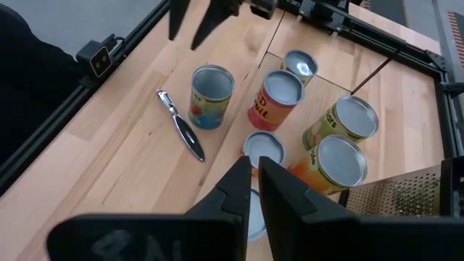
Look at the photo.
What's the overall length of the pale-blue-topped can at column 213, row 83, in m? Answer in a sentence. It's 0.108m long.
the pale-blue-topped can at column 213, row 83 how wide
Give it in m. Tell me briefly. Roughly 0.058m.
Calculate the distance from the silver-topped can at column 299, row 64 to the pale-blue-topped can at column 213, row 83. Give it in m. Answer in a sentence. My estimate is 0.166m.
